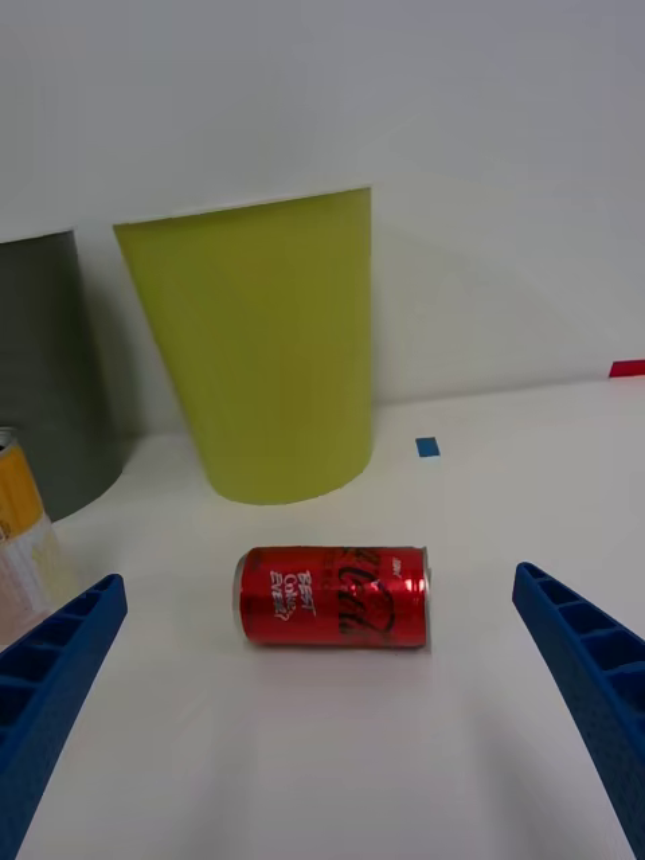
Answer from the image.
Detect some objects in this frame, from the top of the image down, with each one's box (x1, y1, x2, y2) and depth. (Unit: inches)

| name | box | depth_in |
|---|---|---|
| yellow-green bin | [114, 188, 371, 504] | 14.0 |
| dark gray bin | [0, 232, 122, 520] | 16.7 |
| red soda can | [234, 547, 430, 648] | 10.6 |

